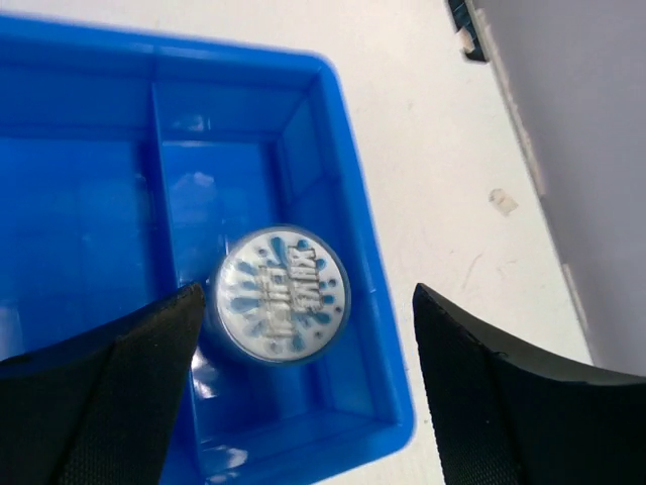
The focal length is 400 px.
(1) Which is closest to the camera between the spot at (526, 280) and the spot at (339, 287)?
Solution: The spot at (339, 287)
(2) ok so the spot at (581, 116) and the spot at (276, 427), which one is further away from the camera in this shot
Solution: The spot at (581, 116)
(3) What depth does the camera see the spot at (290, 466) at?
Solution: 15.8 centimeters
